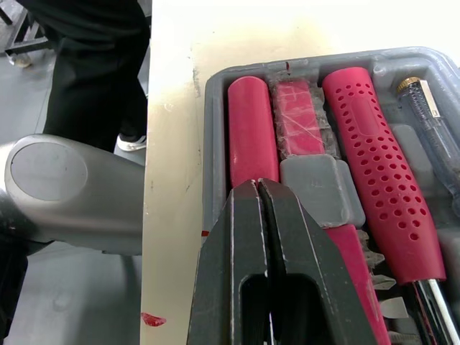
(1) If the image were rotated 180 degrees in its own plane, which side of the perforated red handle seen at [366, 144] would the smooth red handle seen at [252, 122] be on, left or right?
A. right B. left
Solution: A
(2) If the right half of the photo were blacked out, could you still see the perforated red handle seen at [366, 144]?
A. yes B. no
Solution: B
